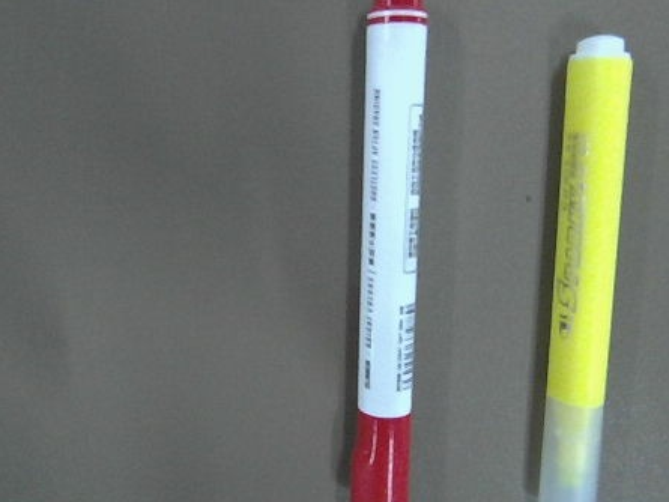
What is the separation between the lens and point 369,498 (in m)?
0.20

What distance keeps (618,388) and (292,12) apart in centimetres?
14.2

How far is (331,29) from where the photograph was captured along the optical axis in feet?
0.62

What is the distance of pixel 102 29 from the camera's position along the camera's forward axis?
0.19 meters

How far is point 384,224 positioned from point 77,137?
90 mm

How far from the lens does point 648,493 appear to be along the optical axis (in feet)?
0.70

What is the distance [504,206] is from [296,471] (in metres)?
0.10

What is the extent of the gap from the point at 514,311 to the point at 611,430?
0.150 feet

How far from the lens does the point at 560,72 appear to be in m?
0.19

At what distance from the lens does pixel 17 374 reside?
0.664 feet

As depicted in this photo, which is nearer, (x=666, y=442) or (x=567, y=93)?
(x=567, y=93)

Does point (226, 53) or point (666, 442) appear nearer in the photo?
point (226, 53)

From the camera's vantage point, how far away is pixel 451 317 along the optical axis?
20.4 cm

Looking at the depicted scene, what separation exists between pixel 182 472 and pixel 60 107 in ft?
0.37

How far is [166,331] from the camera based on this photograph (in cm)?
20.2

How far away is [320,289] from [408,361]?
0.03 metres

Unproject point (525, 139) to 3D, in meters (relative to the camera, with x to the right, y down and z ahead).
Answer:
(0.053, -0.031, 0.197)

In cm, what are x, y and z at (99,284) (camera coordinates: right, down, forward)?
(-6.8, 1.0, 19.9)

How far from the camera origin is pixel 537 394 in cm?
20.9

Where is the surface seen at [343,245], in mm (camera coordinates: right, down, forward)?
(3, -2, 200)
